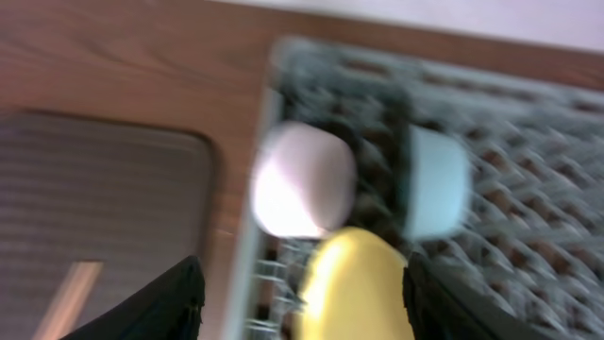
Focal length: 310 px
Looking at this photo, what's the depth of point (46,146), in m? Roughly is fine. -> 0.36
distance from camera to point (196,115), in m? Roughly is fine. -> 0.40
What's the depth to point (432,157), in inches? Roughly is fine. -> 11
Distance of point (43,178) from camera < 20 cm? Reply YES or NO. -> NO
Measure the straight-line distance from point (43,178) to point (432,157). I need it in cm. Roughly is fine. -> 42
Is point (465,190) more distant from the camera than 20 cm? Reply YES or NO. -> YES
